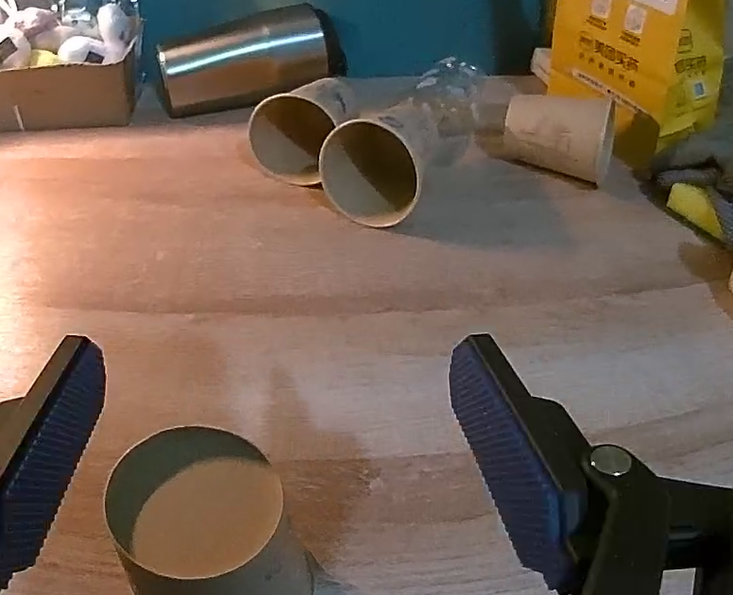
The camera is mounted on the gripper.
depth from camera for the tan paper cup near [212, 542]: 15 cm
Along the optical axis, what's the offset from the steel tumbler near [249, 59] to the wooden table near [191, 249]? -11 cm
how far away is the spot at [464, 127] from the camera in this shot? 45 cm
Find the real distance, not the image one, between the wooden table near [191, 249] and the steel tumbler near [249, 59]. 22 cm
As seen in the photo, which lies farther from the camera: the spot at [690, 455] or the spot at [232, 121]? The spot at [232, 121]
